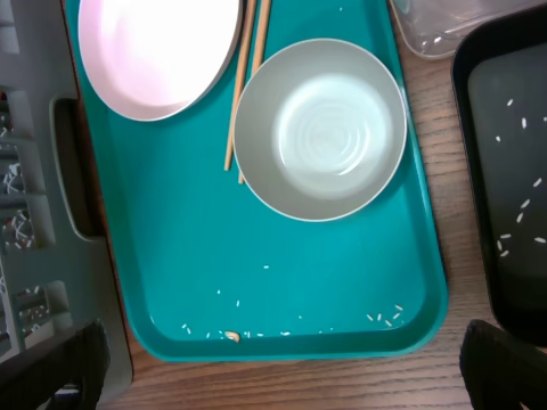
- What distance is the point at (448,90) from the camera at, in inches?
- About 9.8 in
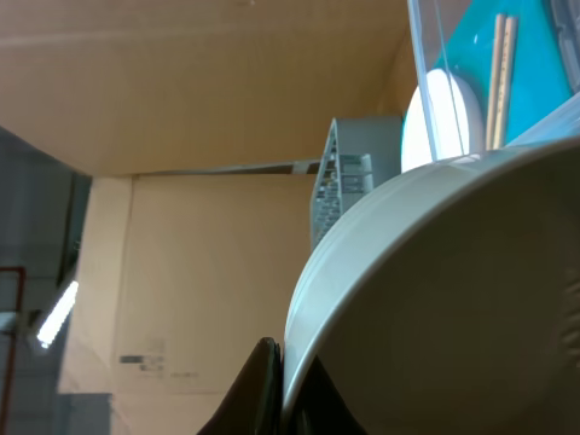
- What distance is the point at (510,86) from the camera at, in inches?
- About 12.3 in
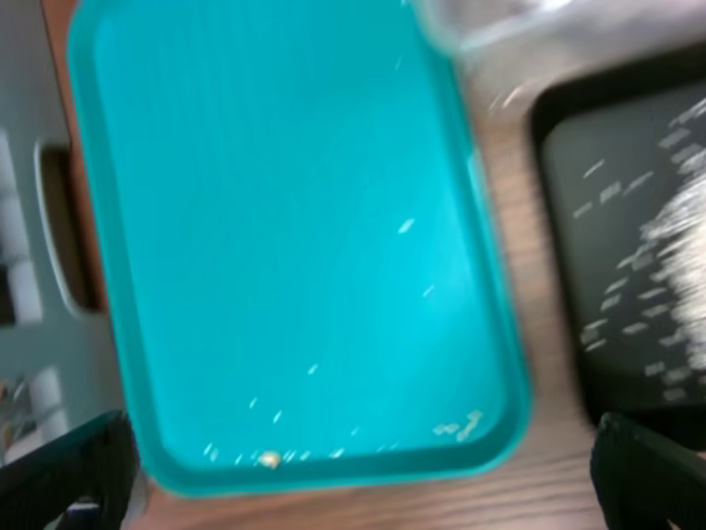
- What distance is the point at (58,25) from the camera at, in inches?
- About 16.9 in
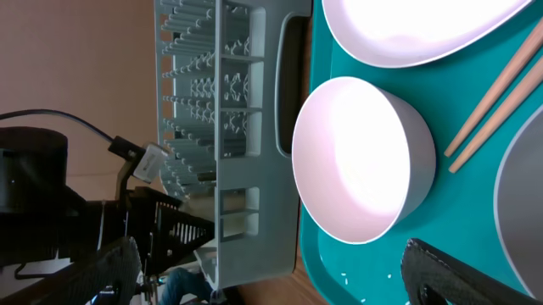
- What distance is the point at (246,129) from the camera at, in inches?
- About 11.9 in
